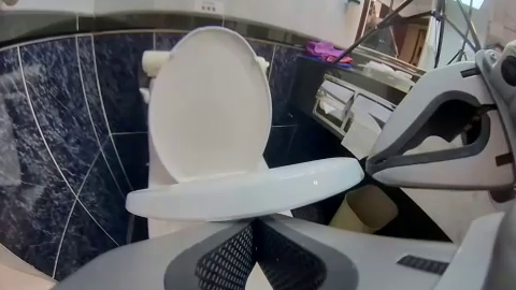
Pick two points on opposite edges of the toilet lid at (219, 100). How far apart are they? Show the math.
Actual size ≈ 33.5 cm
Edge pixels: (149, 111), (268, 93)
Apparent size = sqrt((268 - 149)^2 + (111 - 93)^2) = 120 px
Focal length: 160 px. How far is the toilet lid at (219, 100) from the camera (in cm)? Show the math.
Depth = focal length * actual size / apparent size = 160 * 33.5 / 120 = 44.7 cm
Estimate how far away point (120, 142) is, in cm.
60.8
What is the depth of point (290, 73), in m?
0.72
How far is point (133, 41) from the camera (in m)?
0.44
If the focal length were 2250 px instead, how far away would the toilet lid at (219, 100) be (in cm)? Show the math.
Depth = focal length * actual size / apparent size = 2250 * 33.5 / 120 = 628.1 cm
